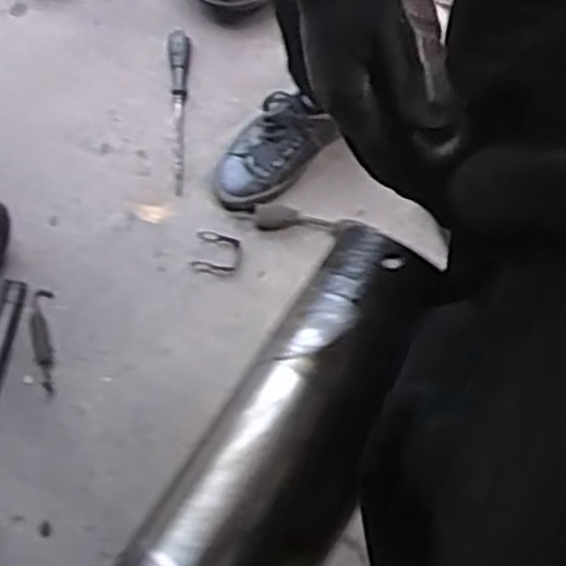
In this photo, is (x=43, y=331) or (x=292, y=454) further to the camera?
(x=43, y=331)

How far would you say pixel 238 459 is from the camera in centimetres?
42.4

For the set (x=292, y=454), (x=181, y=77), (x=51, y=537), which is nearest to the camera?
(x=292, y=454)

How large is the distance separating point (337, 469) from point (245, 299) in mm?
627

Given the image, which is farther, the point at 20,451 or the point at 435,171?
the point at 20,451

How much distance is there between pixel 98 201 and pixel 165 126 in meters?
0.132

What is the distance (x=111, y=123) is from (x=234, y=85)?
16.9cm

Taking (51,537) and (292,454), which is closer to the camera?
(292,454)

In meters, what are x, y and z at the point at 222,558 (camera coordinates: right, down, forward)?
(-0.026, 0.126, 0.415)

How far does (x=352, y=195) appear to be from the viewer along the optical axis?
1062 mm

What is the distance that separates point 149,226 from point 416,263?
698mm

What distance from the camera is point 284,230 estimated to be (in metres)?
1.062

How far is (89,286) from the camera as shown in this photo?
1067mm

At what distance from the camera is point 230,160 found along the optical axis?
3.494ft

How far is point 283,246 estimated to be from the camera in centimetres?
105.4

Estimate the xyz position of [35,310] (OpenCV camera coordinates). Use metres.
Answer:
(-0.291, 0.028, 1.053)

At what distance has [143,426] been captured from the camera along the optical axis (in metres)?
1.005

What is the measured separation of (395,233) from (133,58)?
44.0 cm

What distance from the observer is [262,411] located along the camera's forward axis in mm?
430

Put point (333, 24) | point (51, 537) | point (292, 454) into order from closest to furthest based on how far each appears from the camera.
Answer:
1. point (333, 24)
2. point (292, 454)
3. point (51, 537)

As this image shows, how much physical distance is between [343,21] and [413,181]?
3.20 inches

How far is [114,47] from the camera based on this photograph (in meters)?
1.162

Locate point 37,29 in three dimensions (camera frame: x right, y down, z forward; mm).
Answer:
(-345, -359, 1189)
